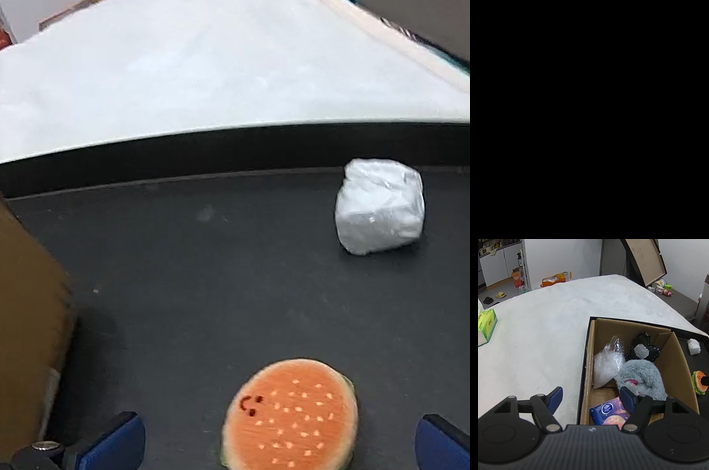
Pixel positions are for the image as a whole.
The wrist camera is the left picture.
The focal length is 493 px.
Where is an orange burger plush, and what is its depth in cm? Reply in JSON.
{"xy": [290, 434], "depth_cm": 17.2}
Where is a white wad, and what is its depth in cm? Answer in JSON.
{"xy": [379, 206], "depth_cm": 23.3}
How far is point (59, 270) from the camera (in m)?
0.223
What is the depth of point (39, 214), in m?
0.315
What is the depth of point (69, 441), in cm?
22.0
